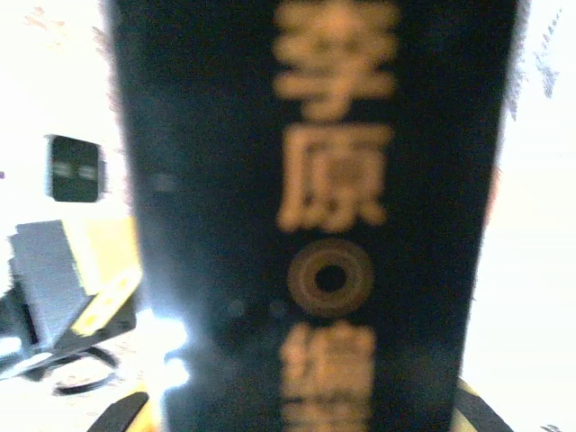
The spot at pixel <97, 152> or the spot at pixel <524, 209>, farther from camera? spot at pixel <97, 152>
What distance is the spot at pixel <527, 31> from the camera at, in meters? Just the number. 0.186
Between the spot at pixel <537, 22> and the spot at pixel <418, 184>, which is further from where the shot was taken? spot at pixel <537, 22>
